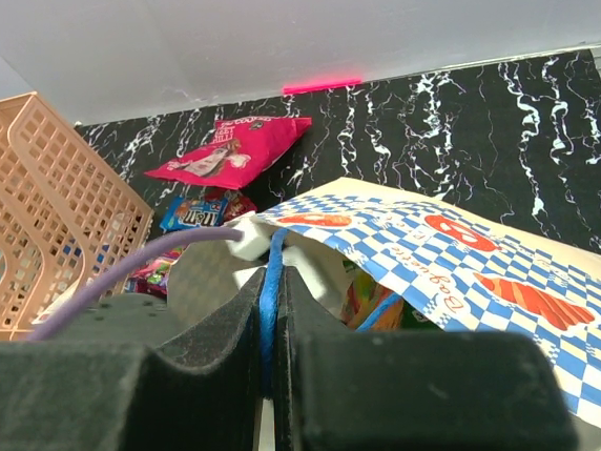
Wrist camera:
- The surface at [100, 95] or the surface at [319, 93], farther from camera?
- The surface at [100, 95]
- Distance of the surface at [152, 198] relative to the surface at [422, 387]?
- 78.9cm
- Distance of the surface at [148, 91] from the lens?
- 91.0cm
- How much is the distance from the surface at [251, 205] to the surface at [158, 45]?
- 40.9cm
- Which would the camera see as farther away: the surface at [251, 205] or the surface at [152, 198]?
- The surface at [152, 198]
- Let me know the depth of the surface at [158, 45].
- 80.9cm
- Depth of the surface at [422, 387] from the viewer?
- 3.2cm
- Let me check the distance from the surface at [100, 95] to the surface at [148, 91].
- 12.9cm
